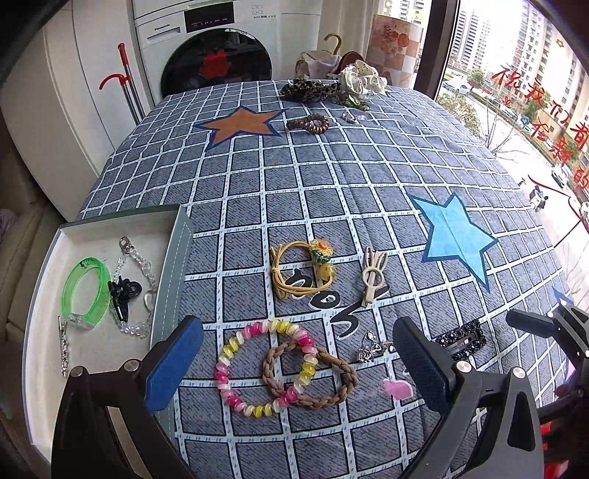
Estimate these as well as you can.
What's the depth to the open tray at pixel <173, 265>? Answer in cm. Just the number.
15.5
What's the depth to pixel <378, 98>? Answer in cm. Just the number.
40.8
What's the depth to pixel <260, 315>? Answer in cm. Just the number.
16.1
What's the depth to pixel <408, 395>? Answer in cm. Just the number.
12.6
